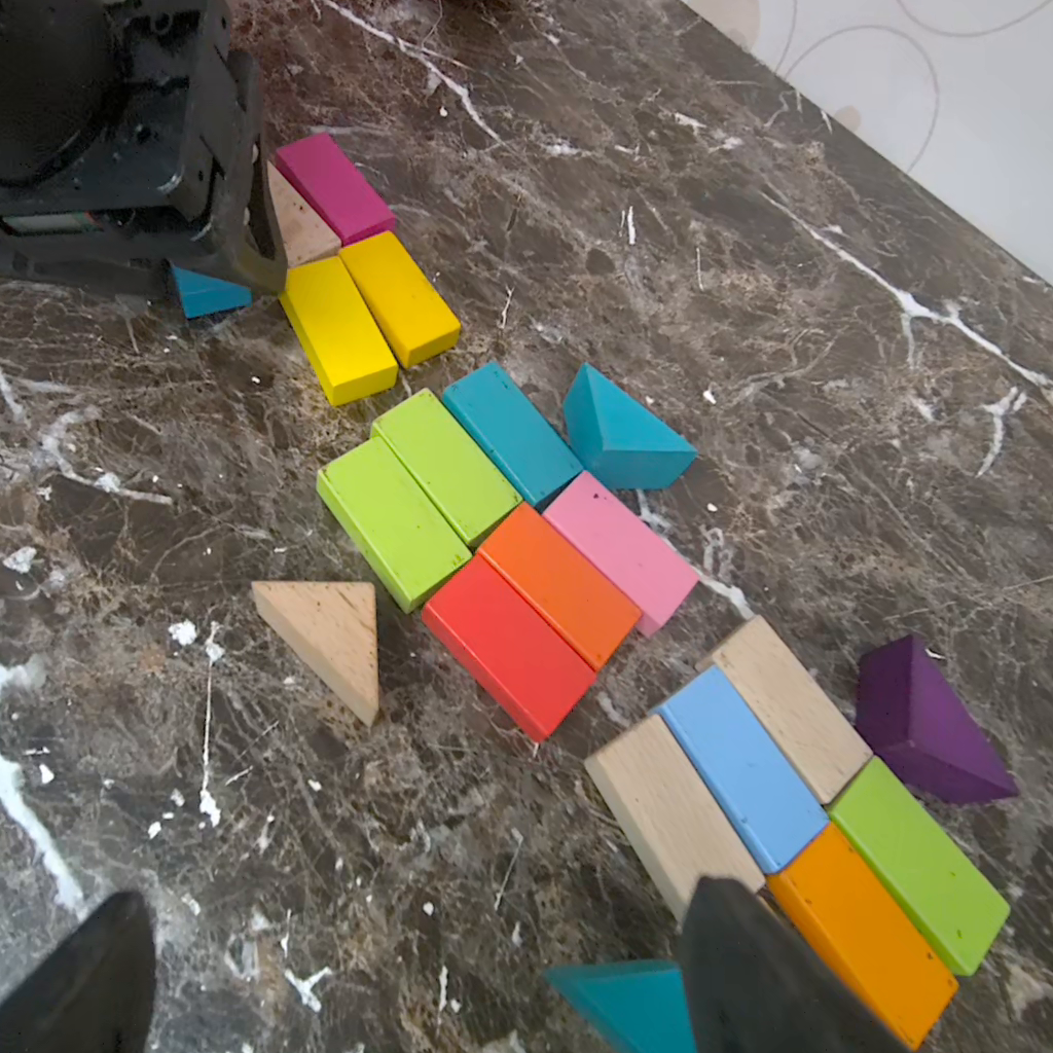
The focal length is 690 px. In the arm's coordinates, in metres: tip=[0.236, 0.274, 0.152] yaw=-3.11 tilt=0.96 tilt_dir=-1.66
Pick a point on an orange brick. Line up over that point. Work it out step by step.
Orange brick: pixel (861, 933)
Where the gripper would land: (354, 920)
Gap right in the image ≈ 0.163 m
Gap up in the image ≈ -0.002 m
Image right, in the arm's axes = (cos(yaw), sin(yaw)) = (cos(-3.11), sin(-3.11)) = (-1.000, -0.032)
Image up, in the arm's axes = (-sin(yaw), cos(yaw)) = (0.032, -1.000)
Move = gap right × image right + gap up × image up = 0.163 × (-1.000, -0.032) + (-0.002) × (0.032, -1.000) = (-0.163, -0.003) m
Target = tip + move = (0.236, 0.274) + (-0.163, -0.003) = (0.073, 0.271) m
Distance to move = √((-0.163)² + (-0.003)²) = 0.163 m
Lined up to begin with (within 0.02 m)? 0.163 ≥ 0.02, so no
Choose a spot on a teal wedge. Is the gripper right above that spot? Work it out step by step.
Teal wedge: pixel (627, 1024)
Where the gripper would land: (354, 920)
Gap right in the image ≈ 0.074 m
Gap up in the image ≈ -0.023 m
Image right, in the arm's axes = (cos(yaw), sin(yaw)) = (cos(-3.11), sin(-3.11)) = (-1.000, -0.032)
Image up, in the arm's axes = (-sin(yaw), cos(yaw)) = (0.032, -1.000)
Move = gap right × image right + gap up × image up = 0.074 × (-1.000, -0.032) + (-0.023) × (0.032, -1.000) = (-0.075, 0.021) m
Target = tip + move = (0.236, 0.274) + (-0.075, 0.021) = (0.161, 0.295) m
Distance to move = √((-0.075)² + 0.021²) = 0.078 m
Lined up (within 0.02 m)? 0.078 ≥ 0.02, so no
